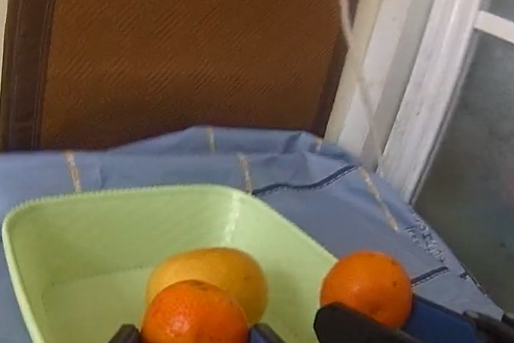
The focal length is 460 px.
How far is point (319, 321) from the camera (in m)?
0.171
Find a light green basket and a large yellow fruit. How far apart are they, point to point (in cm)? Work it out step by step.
Light green basket: at (82, 256), depth ≈ 27.8 cm
Large yellow fruit: at (232, 271), depth ≈ 21.8 cm
Difference across the image ≈ 8.9 cm
Depth difference = 27.8 - 21.8 = 6.0 cm
Distance = √(difference across the image² + depth difference²) = √(8.9² + 6.0²) = 10.7 cm
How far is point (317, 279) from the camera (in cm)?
26.5
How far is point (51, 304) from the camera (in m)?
0.256
